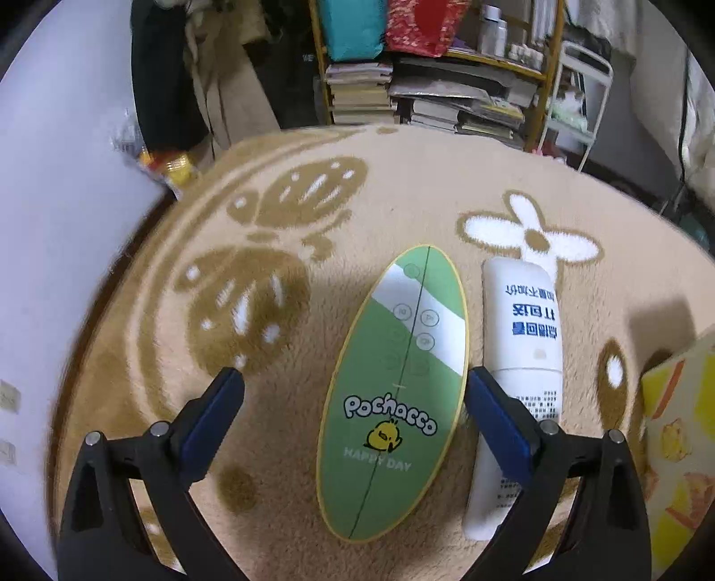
Verify: the spot at <209, 133> has smaller depth from the camera than the green oval Pochacco remote at <393, 393>.
Answer: no
Verify: the white remote at <523, 331> has smaller depth from the camera than the beige blanket at <402, 188>.
Answer: yes
Verify: the spot at <209, 172> has smaller depth from the camera than the spot at <479, 248>.
Answer: no
Verify: the spot at <197, 86> has smaller depth from the camera than the spot at <176, 141>.
Answer: yes
Quick check: how far is the spot at <479, 248> from the white remote at <523, 331>? Use mm.
Answer: 66
What distance is the spot at <342, 528> from the camera at? Use mm.
Answer: 80
How much distance separates the camera from the spot at <327, 463>? Use mm.
Answer: 96
